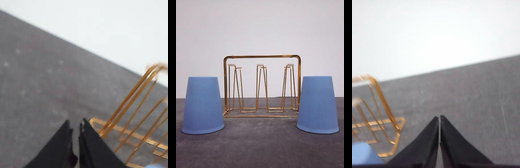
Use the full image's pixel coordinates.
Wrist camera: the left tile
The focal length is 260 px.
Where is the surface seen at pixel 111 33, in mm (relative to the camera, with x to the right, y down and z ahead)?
(82, -155, 774)

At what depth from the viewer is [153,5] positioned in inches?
29.08

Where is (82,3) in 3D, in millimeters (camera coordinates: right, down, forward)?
(-5, -228, 715)

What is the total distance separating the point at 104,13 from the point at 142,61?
210mm

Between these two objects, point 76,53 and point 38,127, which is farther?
point 76,53

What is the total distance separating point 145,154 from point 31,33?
0.414 m

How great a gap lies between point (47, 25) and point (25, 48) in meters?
0.175

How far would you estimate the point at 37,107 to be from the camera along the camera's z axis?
0.441 m

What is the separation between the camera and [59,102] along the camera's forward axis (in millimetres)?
488

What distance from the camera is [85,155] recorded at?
0.096 metres

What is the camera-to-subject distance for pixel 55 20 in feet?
2.405

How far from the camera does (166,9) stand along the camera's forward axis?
749 mm

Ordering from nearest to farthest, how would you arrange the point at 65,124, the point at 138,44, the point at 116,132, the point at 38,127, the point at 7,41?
1. the point at 65,124
2. the point at 38,127
3. the point at 116,132
4. the point at 7,41
5. the point at 138,44

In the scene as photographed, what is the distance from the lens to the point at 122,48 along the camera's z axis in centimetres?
80.7

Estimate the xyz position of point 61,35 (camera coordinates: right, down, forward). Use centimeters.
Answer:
(-6.8, -14.6, 76.1)

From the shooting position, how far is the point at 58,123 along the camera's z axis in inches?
17.28

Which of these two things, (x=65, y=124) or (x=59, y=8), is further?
(x=59, y=8)

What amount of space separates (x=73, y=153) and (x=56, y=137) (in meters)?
0.016

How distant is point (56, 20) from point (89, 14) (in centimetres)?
9.9

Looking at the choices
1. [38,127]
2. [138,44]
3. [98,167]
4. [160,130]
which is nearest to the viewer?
[98,167]

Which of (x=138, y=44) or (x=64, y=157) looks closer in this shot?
(x=64, y=157)

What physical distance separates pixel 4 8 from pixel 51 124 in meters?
0.425

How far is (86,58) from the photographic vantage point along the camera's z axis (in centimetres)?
74.2
